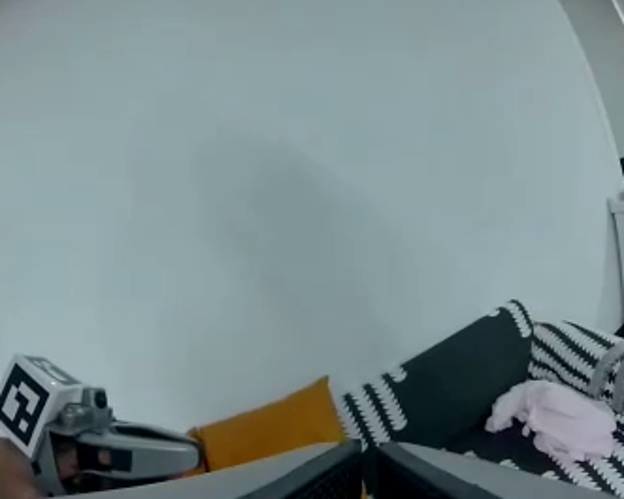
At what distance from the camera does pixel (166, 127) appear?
0.755 m.
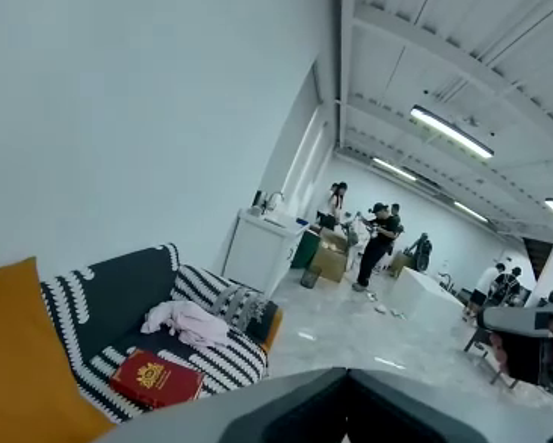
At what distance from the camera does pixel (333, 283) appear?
3.269 m.
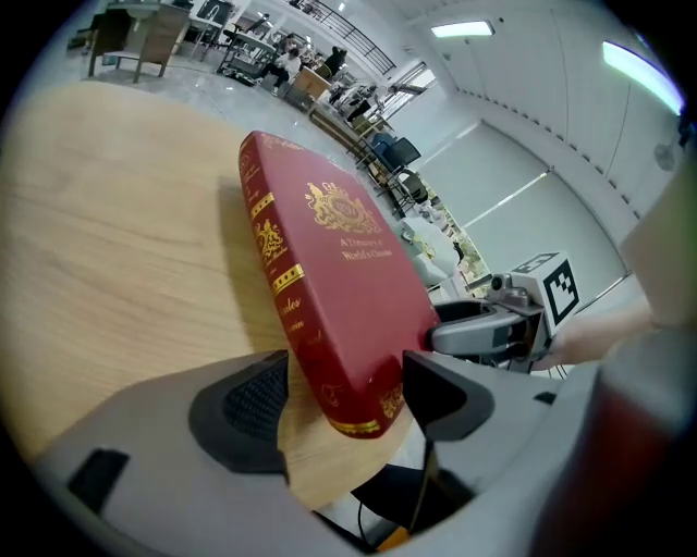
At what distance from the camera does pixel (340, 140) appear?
2.665 m.
